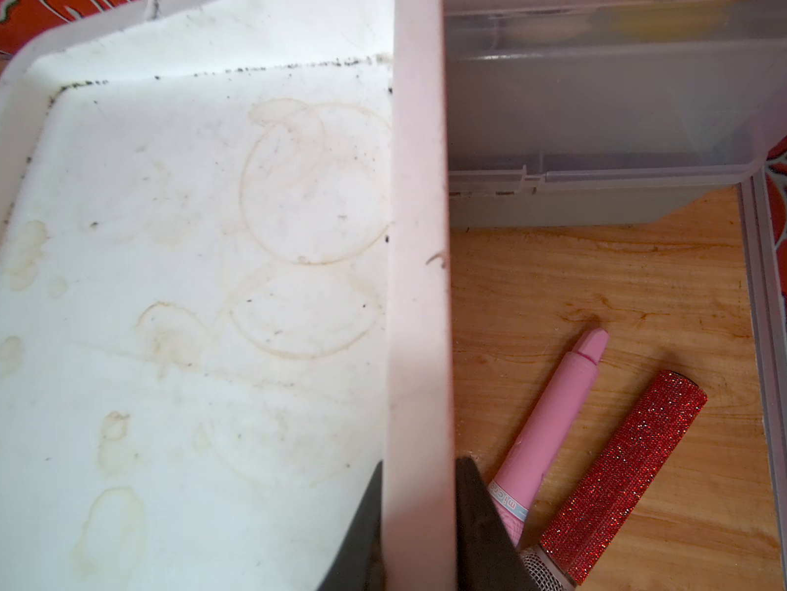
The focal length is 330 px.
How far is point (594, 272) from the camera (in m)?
0.352
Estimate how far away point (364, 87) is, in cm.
13.1
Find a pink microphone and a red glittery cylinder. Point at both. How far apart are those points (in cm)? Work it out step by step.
Pink microphone: pixel (515, 485), depth ≈ 28.1 cm
Red glittery cylinder: pixel (580, 532), depth ≈ 26.7 cm
Offset in the image plane ≈ 5.7 cm
Depth offset = 28.1 − 26.7 = 1.4 cm
Straight-line distance = √(offset in the image plane² + depth offset²) = √(5.7² + 1.4²) = 5.9 cm
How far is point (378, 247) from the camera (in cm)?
11.3
